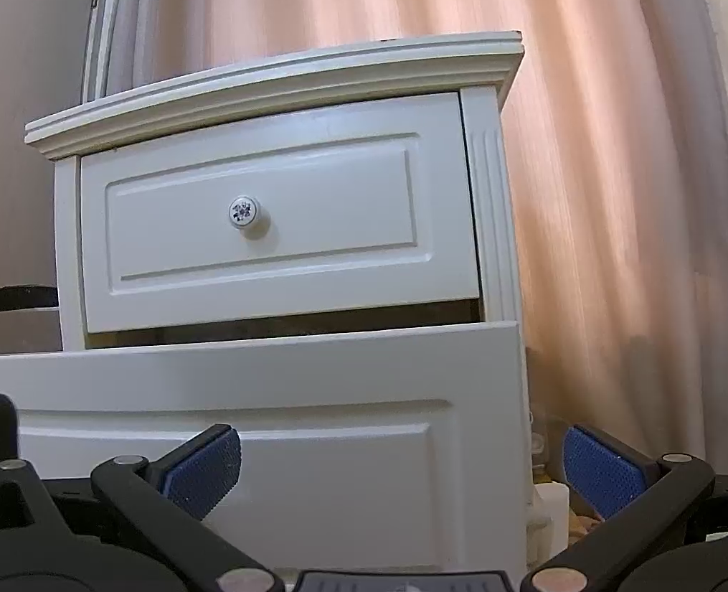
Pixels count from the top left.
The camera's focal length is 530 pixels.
the surface at (361, 126)/the surface at (660, 73) farther from lens ... the surface at (660, 73)
camera-to-surface at (378, 99) distance ... 0.46 m
proximity winner the surface at (556, 9) vs the surface at (102, 221) ... the surface at (102, 221)
the surface at (495, 278) depth estimate ... 0.45 m
